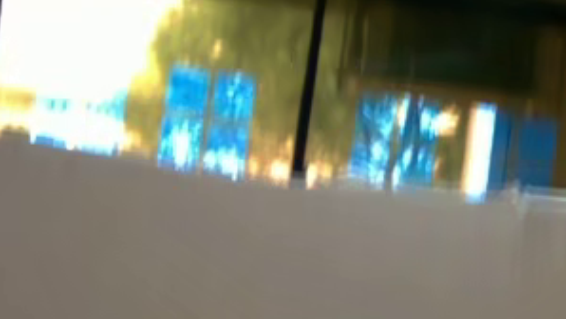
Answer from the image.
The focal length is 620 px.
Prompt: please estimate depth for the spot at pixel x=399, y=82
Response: about 2.288 metres

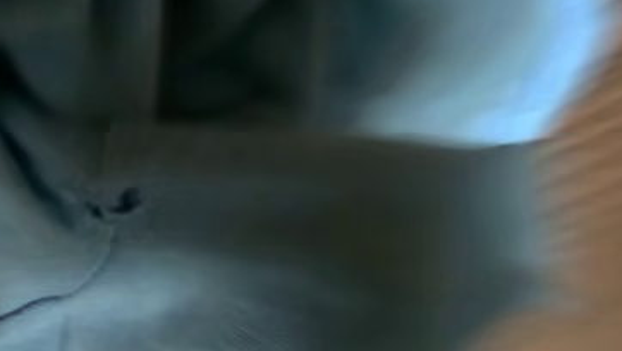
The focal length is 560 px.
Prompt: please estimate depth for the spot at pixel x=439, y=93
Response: about 0.158 metres

